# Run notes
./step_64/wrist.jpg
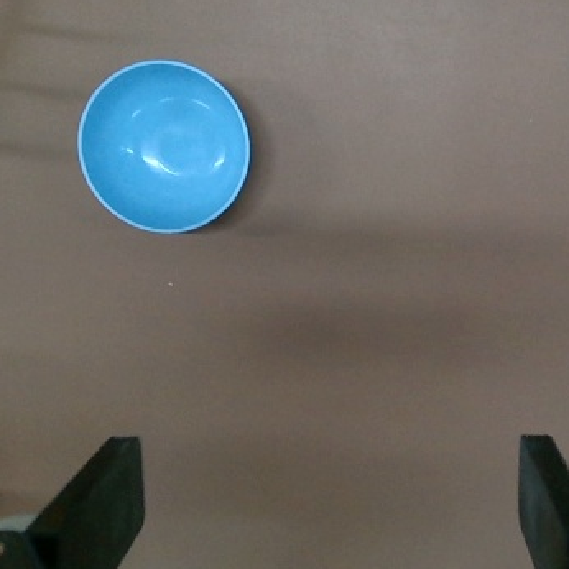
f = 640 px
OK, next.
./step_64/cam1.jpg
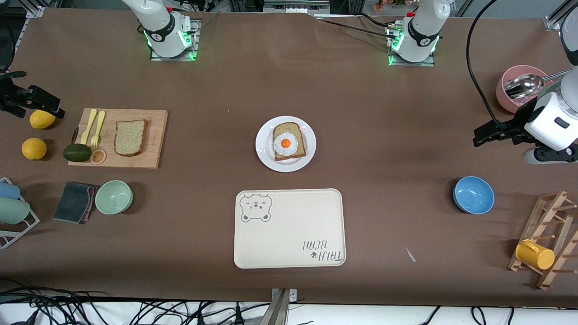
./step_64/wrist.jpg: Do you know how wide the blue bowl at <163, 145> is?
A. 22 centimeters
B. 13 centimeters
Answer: B.
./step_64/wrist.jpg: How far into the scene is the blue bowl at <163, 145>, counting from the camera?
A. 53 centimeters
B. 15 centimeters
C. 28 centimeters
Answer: A.
